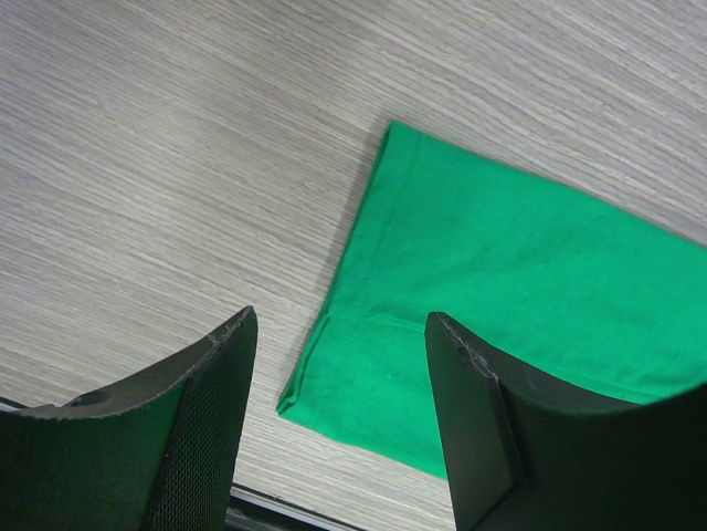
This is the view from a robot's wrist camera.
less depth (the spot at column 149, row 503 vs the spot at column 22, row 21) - the spot at column 149, row 503
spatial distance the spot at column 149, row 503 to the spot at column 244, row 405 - 6 cm
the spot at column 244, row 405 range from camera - 13 cm
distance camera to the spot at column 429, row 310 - 25 cm
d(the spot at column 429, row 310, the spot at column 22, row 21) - 25 cm
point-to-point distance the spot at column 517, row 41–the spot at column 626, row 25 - 6 cm
